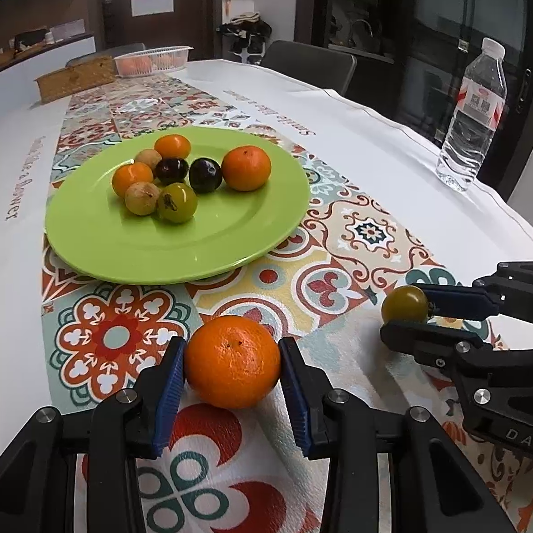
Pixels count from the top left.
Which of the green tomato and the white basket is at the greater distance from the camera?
the white basket
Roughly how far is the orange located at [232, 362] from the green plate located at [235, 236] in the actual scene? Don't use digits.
ten centimetres
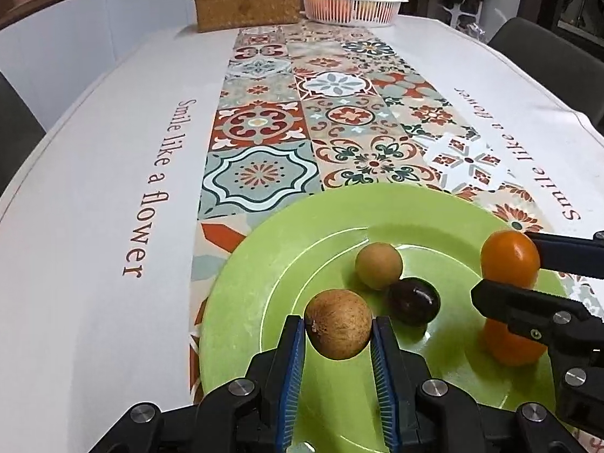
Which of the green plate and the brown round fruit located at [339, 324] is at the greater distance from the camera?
the green plate
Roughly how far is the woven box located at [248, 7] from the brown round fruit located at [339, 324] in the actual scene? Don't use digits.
seventy-nine centimetres
